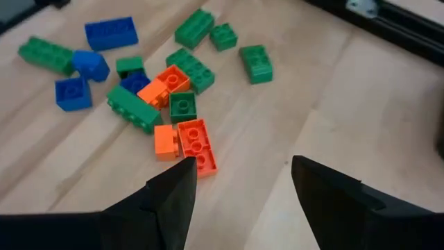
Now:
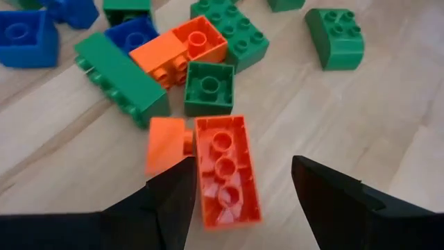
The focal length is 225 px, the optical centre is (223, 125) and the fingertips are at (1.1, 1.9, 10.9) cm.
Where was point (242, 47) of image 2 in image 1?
[199, 80]
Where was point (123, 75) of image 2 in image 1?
[135, 106]
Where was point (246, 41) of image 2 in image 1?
[201, 76]
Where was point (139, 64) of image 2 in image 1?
[143, 99]
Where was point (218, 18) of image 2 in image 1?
[183, 64]
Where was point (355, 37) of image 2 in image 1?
[266, 63]
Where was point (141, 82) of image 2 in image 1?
[146, 108]
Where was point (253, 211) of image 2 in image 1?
[212, 165]
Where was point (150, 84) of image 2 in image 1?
[150, 109]
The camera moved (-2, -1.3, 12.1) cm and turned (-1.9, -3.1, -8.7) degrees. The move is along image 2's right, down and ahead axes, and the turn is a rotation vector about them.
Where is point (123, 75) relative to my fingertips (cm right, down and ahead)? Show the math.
In image 1: (135, 106)
Lens distortion: small
Corrected for the turn = (135, 106) rotated by (1.9, 3.1, 8.7) degrees = (153, 87)
Disparity in x = 153 − 123 = 30 px
Pixels from centre = 153 − 223 = -70 px
Depth = (focal length × move right − pixels from centre × move ahead) ÷ disparity = (225 × (-2) − (-70) × 12.1) ÷ 30 = (-450 − (-847)) ÷ 30 = 397 ÷ 30 = 13.2 cm
Right of the camera = (x − centre x) × depth ÷ focal length = (123 − 223) × 13.2 ÷ 225 = -5.9 cm
Down from the camera = (y − centre y) × depth ÷ focal length = (75 − 125) × 13.2 ÷ 225 = -2.9 cm
From the fingertips = (right, down, depth) − fingertips = (-5.9, -2.9, 13.2) − (1.1, 1.9, 10.9) = (-7.0, -4.8, 2.3) cm
If I closed now, would that point be between the fingertips? no
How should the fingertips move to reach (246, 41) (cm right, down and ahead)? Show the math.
In image 1: (201, 76)
Lens distortion: small
Corrected for the turn = (201, 76) rotated by (1.9, 3.1, 8.7) degrees = (221, 66)
Disparity in x = 221 − 246 = -25 px
Pixels from centre = 221 − 223 = -2 px
Depth = (focal length × move right − pixels from centre × move ahead) ÷ disparity = (225 × (-2) − (-2) × 12.1) ÷ (-25) = (-450 − (-24.2)) ÷ (-25) = -425.8 ÷ (-25) = 17.0 cm
Right of the camera = (x − centre x) × depth ÷ focal length = (246 − 223) × 17.0 ÷ 225 = 1.7 cm
Down from the camera = (y − centre y) × depth ÷ focal length = (41 − 125) × 17.0 ÷ 225 = -6.3 cm
From the fingertips = (right, down, depth) − fingertips = (1.7, -6.3, 17.0) − (1.1, 1.9, 10.9) = (0.6, -8.2, 6.1) cm
If I closed now, would that point be between the fingertips? no
